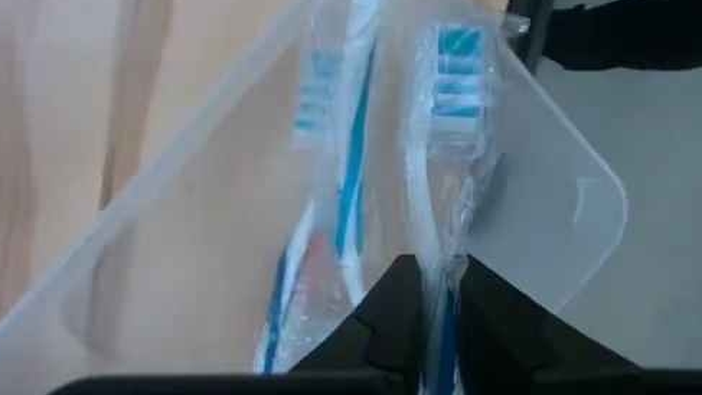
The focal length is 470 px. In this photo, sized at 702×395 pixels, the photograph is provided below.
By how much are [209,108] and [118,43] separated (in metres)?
0.036

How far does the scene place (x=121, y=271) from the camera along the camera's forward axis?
0.609 feet

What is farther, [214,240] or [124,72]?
[214,240]

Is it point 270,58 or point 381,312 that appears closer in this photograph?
point 381,312

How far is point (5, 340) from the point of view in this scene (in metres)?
0.184

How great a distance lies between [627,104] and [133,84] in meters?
1.132

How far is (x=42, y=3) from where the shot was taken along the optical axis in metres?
0.158

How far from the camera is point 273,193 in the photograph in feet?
0.621

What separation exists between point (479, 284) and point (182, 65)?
0.135 m

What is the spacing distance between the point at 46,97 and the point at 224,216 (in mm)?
71

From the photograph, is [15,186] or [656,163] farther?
[656,163]

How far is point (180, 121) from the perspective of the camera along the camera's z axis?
6.92 inches

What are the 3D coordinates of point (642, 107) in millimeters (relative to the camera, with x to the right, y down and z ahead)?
(689, -213, 1036)

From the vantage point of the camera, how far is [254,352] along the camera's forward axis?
205mm

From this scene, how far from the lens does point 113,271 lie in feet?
0.607

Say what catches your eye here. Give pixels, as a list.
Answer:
- clear plastic bin [574, 216]

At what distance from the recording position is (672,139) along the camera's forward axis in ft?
3.536

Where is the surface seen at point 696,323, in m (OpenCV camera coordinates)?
(1.007, 0.369, 1.268)
